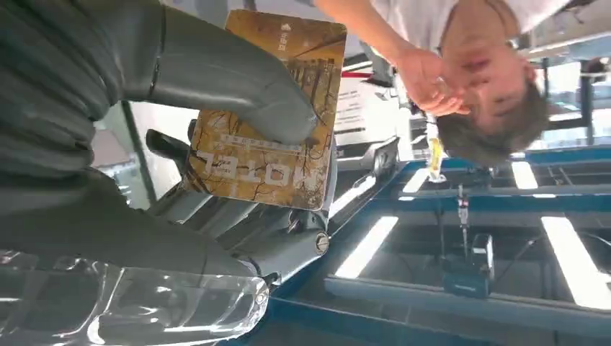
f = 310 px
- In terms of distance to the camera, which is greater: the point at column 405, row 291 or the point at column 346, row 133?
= point at column 346, row 133
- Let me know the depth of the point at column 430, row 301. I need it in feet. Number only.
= 7.2
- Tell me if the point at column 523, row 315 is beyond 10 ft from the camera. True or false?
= false
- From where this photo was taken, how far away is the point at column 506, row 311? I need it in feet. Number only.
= 6.4
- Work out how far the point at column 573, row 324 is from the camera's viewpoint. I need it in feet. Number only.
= 5.9
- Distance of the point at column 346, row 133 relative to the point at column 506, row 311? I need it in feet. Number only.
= 16.1
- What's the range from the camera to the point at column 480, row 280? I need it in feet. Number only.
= 6.2
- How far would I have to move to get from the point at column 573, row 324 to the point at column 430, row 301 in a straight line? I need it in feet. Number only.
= 2.6
